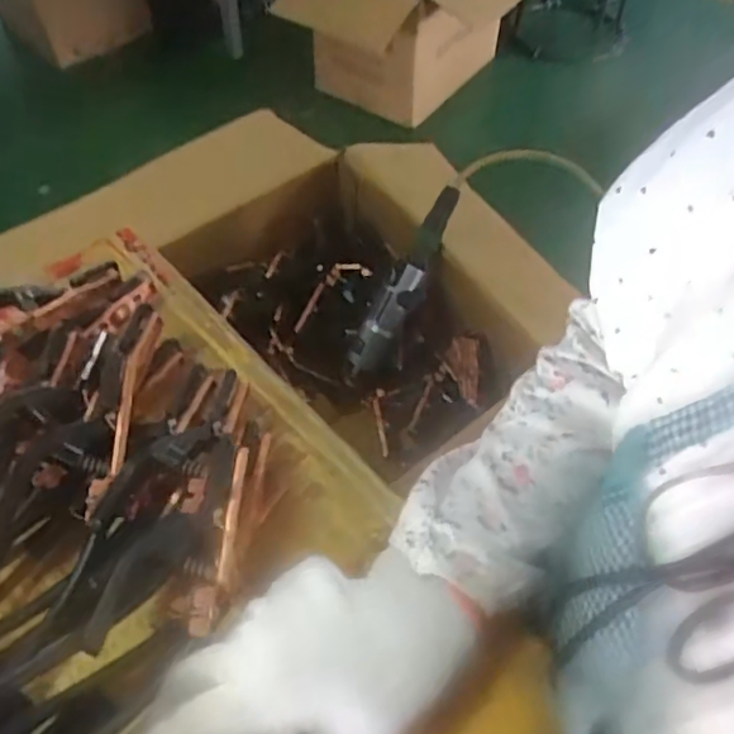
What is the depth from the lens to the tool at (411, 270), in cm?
76.2
